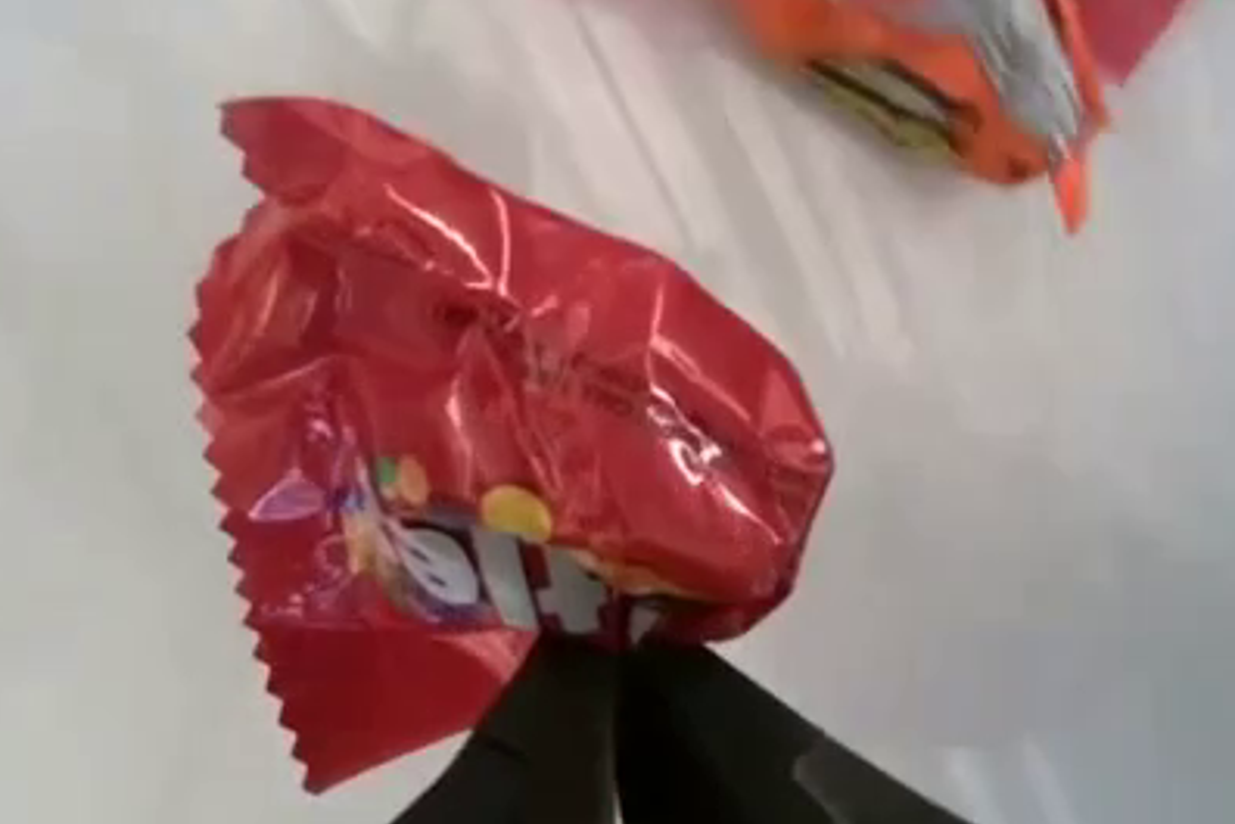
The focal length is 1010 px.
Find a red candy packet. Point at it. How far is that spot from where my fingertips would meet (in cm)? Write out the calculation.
Where the fingertips would meet: pixel (621, 666), depth ≈ 10.9 cm
Red candy packet: pixel (521, 449), depth ≈ 8.3 cm
Ahead = object depth - fingertip depth = 8.3 - 10.9 = -2.6 cm
Right of the fingertips ≈ -1.1 cm
Down from the fingertips ≈ -2.2 cm
Distance = √(ahead² + right² + down²) = √((-2.6)² + (-1.1)² + (-2.2)²) = 3.6 cm
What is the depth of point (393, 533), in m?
0.091
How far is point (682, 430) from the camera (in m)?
0.085
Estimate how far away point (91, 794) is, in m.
0.200
